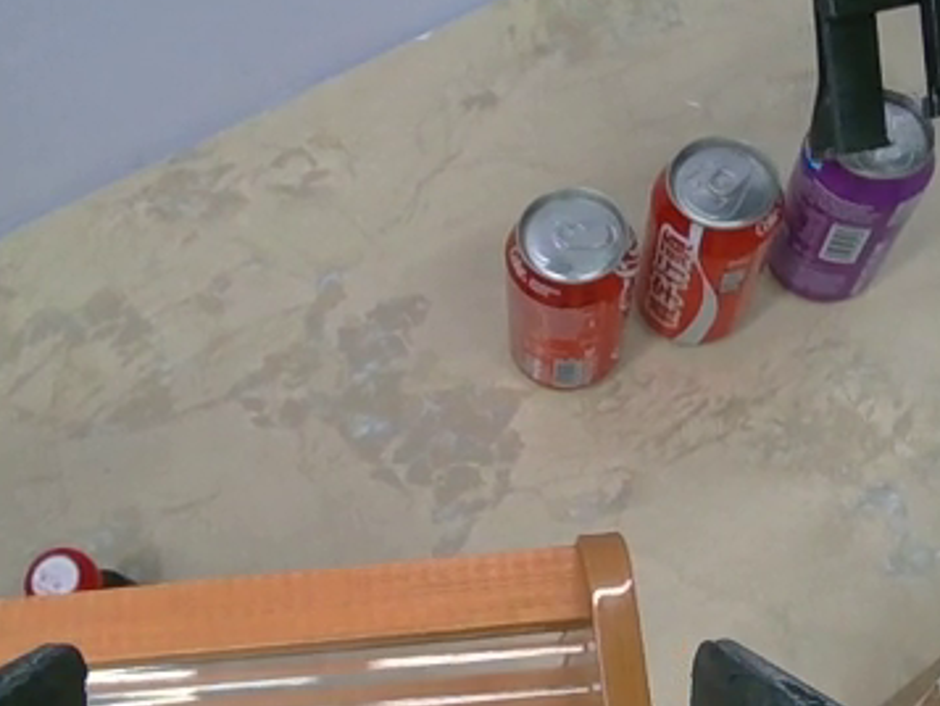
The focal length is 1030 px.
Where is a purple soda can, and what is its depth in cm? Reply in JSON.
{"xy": [854, 201], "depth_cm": 50.4}
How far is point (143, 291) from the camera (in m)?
0.635
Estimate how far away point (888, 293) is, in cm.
59.3
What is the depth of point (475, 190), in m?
0.641
